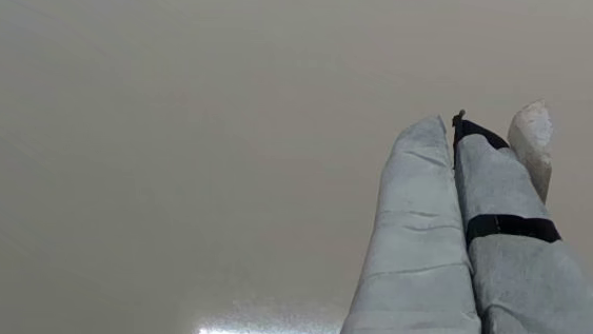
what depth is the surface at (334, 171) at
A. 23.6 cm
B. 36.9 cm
A
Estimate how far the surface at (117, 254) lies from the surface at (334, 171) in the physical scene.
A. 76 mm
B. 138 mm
A
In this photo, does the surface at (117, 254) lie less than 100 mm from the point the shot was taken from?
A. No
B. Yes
A
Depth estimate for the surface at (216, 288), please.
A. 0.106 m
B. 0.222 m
B
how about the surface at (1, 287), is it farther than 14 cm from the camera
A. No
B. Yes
B
